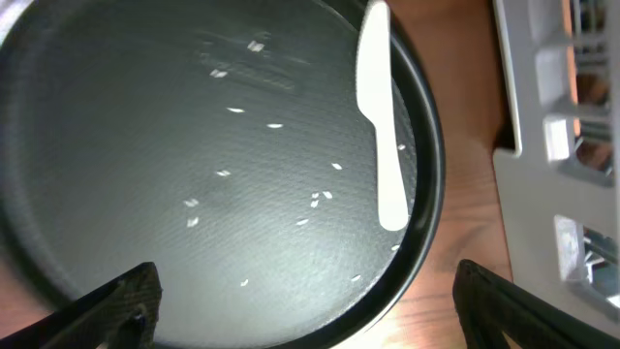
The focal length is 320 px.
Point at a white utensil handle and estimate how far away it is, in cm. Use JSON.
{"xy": [390, 188], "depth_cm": 25.4}
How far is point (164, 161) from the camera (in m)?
0.246
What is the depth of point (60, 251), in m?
0.265
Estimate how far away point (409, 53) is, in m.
0.220
